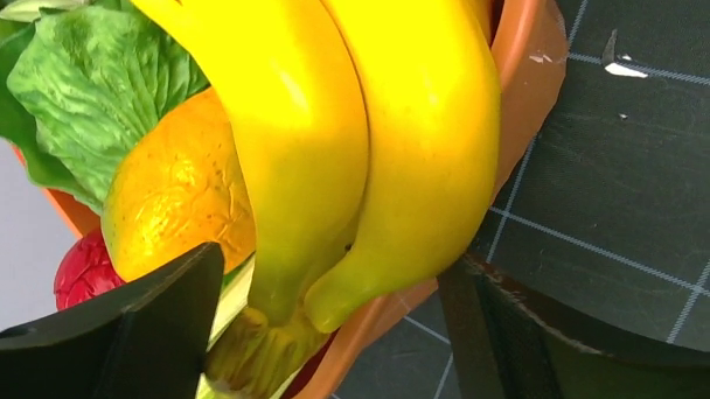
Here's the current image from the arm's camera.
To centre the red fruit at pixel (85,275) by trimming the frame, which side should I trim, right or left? Right
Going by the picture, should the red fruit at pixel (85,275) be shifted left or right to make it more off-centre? Left
